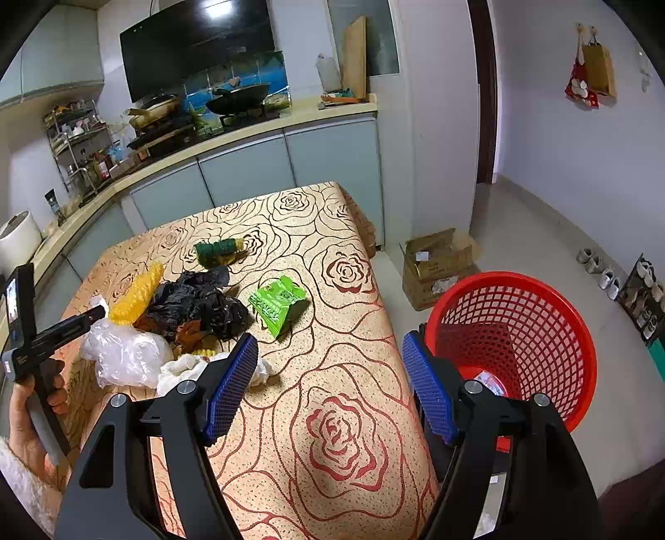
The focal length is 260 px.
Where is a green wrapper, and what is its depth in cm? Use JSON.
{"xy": [279, 305], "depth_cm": 23.4}
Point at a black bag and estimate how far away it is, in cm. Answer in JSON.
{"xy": [204, 303], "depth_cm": 22.1}
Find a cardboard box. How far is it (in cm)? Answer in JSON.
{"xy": [437, 266], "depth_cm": 91.9}
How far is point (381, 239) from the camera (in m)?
1.324
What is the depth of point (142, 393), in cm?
19.9
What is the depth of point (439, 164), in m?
0.810
